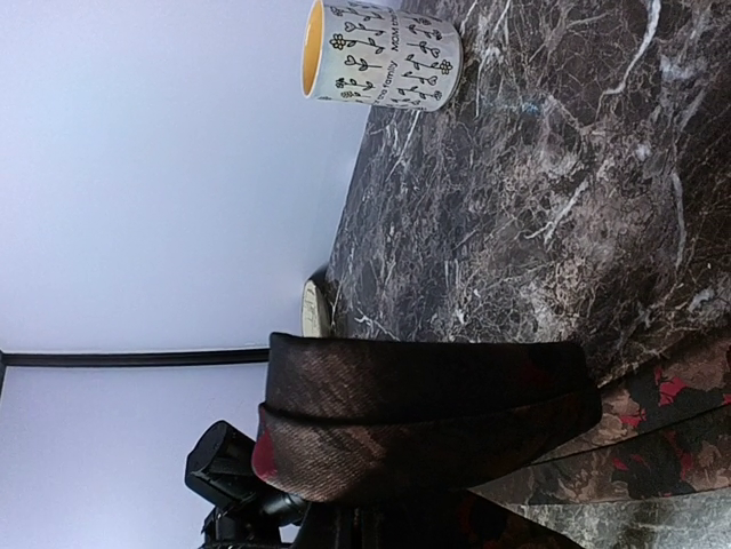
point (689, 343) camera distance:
123 millimetres
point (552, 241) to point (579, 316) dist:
47 millimetres
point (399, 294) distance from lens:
434 millimetres
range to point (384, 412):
72 millimetres
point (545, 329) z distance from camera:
216 millimetres
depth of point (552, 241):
209 millimetres
